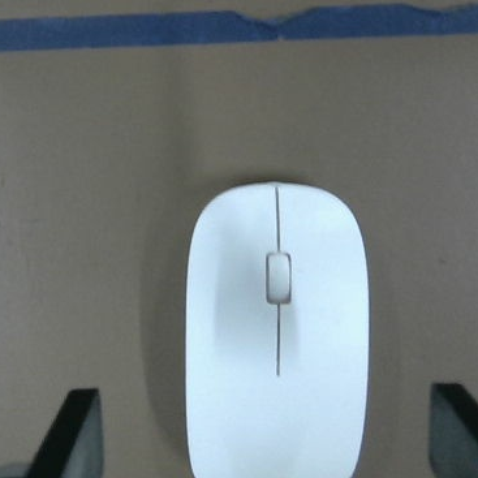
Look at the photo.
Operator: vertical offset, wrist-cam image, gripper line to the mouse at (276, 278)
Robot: up by 25mm
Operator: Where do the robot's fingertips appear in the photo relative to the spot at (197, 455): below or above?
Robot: above
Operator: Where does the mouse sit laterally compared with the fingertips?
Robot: right by 7mm
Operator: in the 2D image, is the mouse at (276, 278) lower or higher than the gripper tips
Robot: higher
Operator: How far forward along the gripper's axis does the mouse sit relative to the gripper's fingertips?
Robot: approximately 35mm
